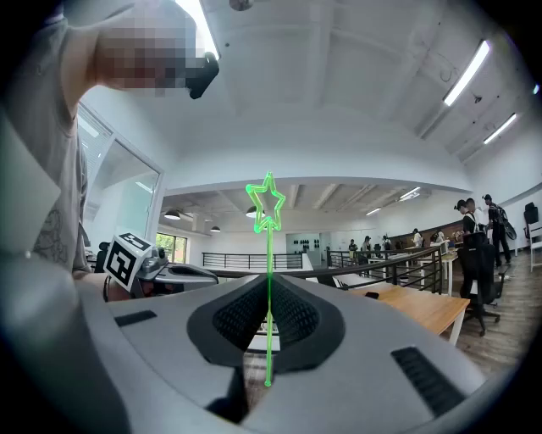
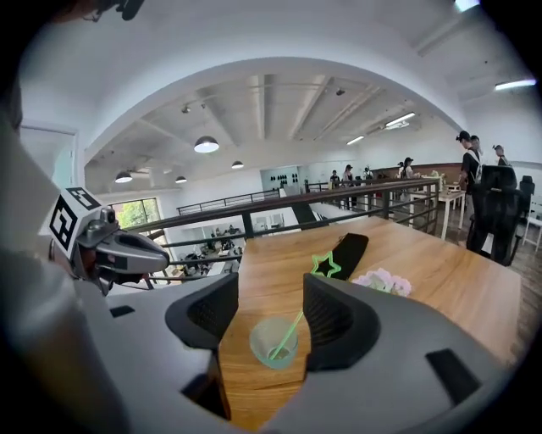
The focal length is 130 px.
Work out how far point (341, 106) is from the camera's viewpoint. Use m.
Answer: 3.06 m
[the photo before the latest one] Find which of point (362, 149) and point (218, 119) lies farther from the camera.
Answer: point (218, 119)
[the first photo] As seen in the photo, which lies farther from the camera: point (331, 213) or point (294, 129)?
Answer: point (331, 213)
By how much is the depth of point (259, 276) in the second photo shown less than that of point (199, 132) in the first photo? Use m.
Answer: 1.56 m
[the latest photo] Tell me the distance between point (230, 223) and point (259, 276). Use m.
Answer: 5.98 m
